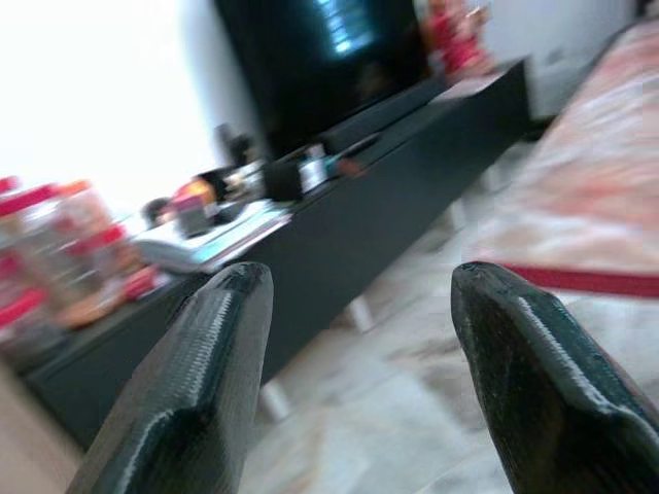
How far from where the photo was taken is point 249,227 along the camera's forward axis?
2.881ft

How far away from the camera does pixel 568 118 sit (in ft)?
1.418

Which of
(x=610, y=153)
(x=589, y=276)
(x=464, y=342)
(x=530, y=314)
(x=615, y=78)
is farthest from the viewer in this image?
(x=615, y=78)

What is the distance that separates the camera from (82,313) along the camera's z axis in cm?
80.8

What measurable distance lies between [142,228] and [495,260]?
0.992 metres

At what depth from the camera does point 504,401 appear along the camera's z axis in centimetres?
7.4

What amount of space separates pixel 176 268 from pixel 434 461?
697 millimetres

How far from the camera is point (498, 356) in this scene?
0.075 meters

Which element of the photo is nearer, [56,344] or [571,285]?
[571,285]

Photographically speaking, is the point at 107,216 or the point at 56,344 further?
the point at 107,216

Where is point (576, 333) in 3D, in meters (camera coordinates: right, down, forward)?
(0.038, 0.014, 0.064)

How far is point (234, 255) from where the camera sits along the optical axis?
0.846m

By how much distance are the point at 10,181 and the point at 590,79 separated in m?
0.927

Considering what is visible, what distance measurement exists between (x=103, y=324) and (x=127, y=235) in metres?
0.249

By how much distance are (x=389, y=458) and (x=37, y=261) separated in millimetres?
841

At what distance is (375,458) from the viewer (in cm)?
96.2

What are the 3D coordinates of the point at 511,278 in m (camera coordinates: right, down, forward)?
(0.036, 0.007, 0.083)

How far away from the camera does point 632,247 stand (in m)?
0.218

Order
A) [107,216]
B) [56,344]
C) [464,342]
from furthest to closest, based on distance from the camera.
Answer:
[107,216]
[56,344]
[464,342]

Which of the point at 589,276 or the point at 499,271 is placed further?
the point at 589,276

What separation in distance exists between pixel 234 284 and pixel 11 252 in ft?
2.941

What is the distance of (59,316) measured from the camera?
800mm

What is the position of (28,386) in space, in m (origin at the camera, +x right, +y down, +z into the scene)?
(-0.538, 0.256, 0.734)
